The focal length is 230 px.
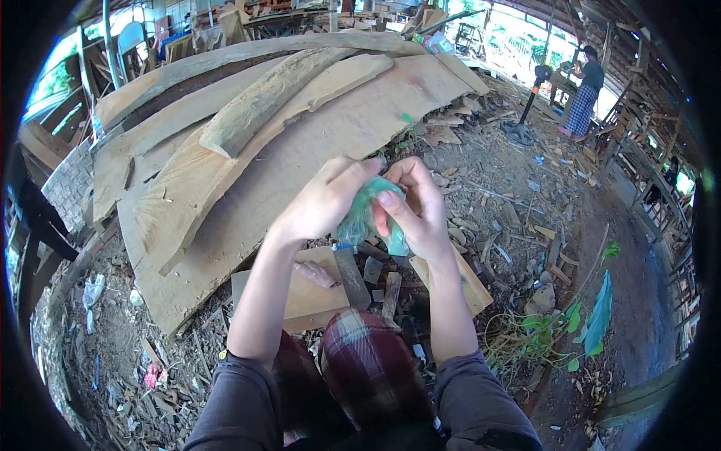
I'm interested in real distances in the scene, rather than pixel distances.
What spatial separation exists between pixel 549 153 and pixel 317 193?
2.602 m

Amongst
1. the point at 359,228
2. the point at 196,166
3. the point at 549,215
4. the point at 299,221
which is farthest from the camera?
the point at 549,215

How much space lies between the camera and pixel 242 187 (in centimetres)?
81.7

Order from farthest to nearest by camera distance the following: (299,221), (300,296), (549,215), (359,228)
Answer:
(549,215) > (300,296) > (359,228) > (299,221)

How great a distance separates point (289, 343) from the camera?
0.379 meters

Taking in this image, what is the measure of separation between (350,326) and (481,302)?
0.604 meters

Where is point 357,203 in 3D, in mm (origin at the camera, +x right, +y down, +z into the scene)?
(0, -28, 239)

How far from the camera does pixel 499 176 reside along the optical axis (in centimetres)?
131.2

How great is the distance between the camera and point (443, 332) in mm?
311

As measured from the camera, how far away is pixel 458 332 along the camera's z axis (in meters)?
0.297

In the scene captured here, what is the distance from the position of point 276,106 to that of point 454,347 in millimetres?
1092

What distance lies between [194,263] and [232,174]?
37.7 centimetres

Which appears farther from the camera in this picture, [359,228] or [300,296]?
[300,296]

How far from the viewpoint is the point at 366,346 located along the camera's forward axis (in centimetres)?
30.9

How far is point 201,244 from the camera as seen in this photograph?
738 millimetres

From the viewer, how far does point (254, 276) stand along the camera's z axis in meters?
0.224

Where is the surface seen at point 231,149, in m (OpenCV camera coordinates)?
(-0.493, -0.316, 0.767)

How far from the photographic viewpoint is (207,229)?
2.466 ft

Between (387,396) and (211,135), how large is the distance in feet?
3.346

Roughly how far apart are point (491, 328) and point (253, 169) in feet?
3.726

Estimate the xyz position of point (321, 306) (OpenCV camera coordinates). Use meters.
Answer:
(-0.099, 0.204, 0.592)

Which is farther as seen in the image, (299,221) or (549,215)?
(549,215)
